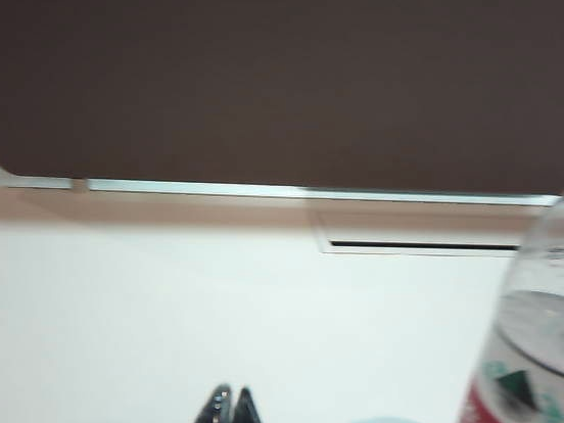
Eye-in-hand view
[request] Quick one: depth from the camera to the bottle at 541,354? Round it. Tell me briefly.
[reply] The bottle at 541,354 is at a depth of 19cm.
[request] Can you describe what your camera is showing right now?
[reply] A dark panel with a light edge stretches across the top above a pale surface with a thin dark slot, with part of a clear labelled bottle at the right and dark gripper tips at the bottom.
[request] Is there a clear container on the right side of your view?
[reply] Yes, there is.
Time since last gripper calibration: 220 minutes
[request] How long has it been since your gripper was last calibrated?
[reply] 220 minutes.
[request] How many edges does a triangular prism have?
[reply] A triangular prism has nine edges.
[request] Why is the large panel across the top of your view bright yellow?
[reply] It isn't yellow; it's dark brown.
